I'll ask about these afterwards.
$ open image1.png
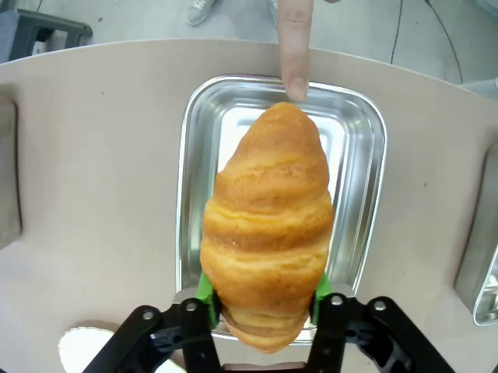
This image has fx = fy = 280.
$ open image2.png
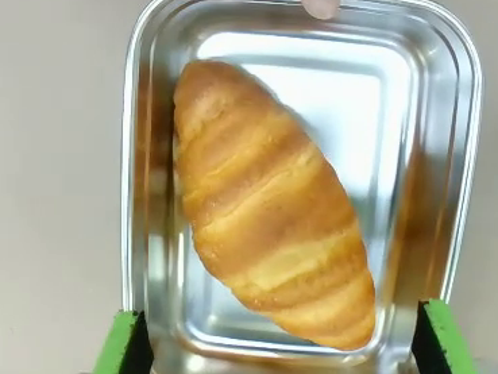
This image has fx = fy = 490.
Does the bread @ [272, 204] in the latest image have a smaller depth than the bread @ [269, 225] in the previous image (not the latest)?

no

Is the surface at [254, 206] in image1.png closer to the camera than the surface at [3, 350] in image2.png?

yes

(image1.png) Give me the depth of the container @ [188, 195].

18.2 centimeters

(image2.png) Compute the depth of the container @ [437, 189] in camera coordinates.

18.9 centimeters

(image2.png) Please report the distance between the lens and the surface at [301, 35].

20.9 centimeters

